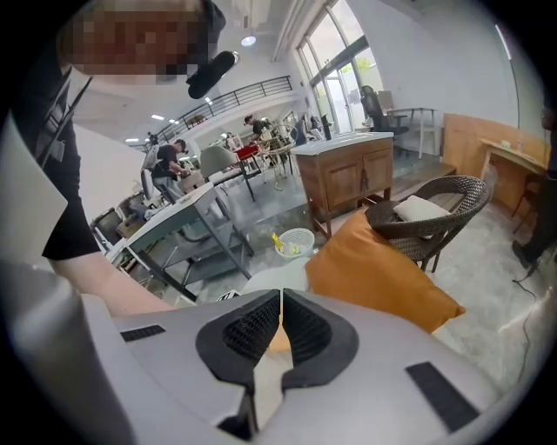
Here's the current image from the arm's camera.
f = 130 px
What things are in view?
There is an orange pillow, a wicker chair, a wooden cabinet, a white basket, tables, chairs and some people.
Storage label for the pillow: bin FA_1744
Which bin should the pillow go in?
Bin FA_1744
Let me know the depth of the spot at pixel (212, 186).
Around 91.4 centimeters.
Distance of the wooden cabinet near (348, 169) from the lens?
Around 68.7 centimeters.
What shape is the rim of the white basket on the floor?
Round
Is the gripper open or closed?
The gripper looks closed, with its black fingertips meeting.
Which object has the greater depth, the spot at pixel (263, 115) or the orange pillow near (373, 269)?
The spot at pixel (263, 115).
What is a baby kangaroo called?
A joey
